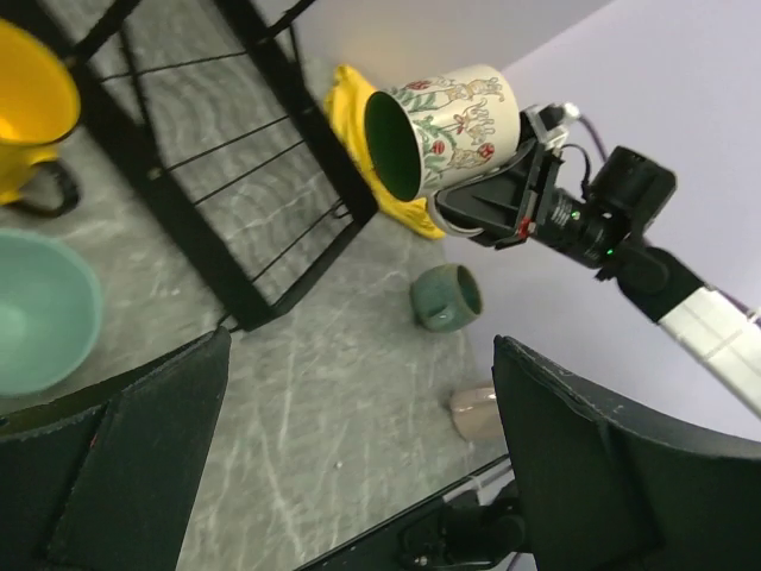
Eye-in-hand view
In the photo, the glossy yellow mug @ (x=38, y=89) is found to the left of the gripper.
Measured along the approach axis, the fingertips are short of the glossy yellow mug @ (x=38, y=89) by 21 centimeters.
